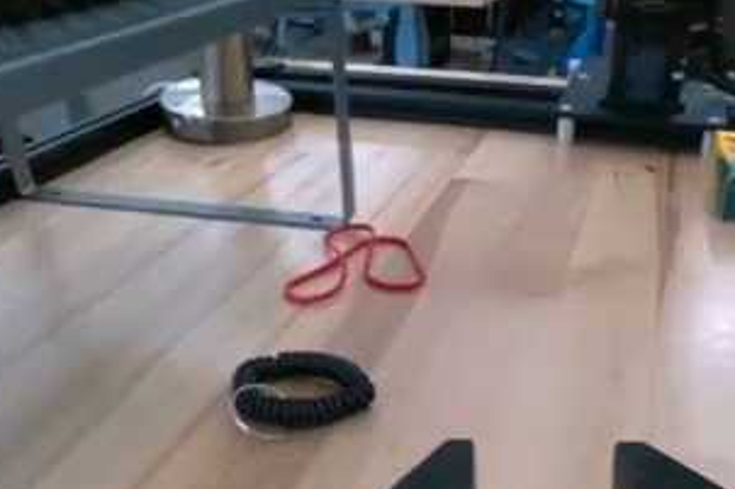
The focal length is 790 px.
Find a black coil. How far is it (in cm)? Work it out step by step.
Location: (266, 409)
Edges: (234, 391), (373, 391)
Size in pixels = 373 - 234 = 139 px
Physical size ≈ 5.1 cm
Distance = focal length * physical size / size in pixels = 790 * 5.1 / 139 = 29.0 cm
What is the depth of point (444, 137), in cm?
60.3
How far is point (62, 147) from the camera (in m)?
0.517
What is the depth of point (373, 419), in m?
0.297
